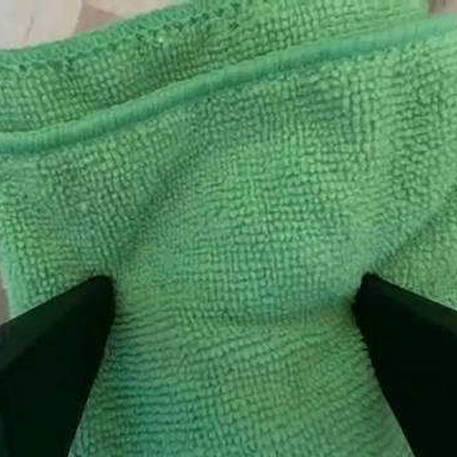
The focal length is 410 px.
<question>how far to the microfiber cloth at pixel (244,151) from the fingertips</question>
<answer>3.9 centimetres from the fingertips.</answer>
